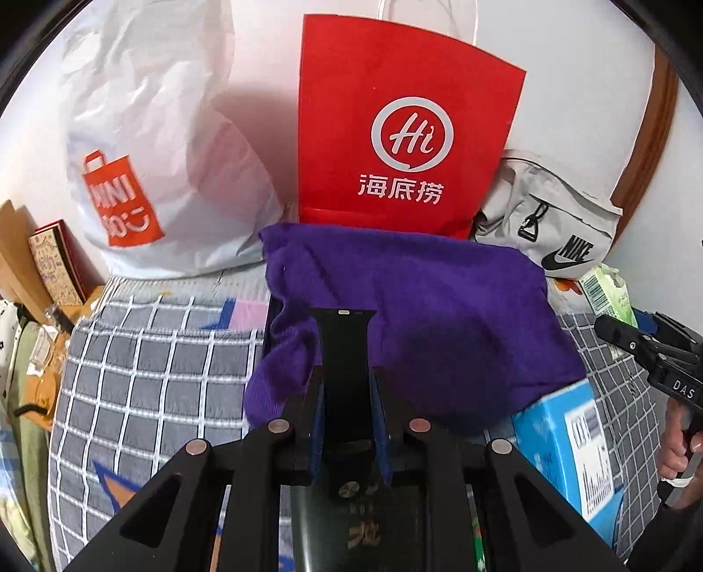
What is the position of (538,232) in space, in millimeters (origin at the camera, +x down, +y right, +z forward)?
(-105, 275, 307)

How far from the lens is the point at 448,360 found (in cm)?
24.9

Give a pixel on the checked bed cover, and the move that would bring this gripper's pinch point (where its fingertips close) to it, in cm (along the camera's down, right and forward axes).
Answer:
(154, 361), offset (1.9, -18.7, 7.9)

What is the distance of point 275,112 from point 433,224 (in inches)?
9.93

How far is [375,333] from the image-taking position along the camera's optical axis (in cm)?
25.2

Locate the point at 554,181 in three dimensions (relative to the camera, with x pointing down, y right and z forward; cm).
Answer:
(-17.1, 28.5, 26.1)

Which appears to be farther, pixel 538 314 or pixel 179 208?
pixel 538 314

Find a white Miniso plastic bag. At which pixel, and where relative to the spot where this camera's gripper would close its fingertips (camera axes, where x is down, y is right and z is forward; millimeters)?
[145,167], offset (-137, -150, 9)

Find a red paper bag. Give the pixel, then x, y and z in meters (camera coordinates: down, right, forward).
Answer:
(396, 132), at (-0.168, 0.048, 0.221)

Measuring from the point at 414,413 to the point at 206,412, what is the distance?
187mm

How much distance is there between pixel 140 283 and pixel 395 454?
0.331 m

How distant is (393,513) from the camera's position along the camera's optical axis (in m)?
0.118

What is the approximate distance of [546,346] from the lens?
10.05 inches

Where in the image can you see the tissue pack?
(606, 291)

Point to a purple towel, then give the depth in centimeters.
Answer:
(440,317), 28.1 centimeters

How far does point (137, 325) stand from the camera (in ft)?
0.738

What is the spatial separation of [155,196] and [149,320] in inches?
5.41

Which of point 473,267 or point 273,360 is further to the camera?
point 473,267

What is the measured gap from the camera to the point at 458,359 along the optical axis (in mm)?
250

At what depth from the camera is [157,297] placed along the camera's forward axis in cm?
24.9

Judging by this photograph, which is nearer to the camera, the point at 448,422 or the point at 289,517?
the point at 289,517

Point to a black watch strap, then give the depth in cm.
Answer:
(345, 348), 11.4 cm

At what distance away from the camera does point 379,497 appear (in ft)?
0.406
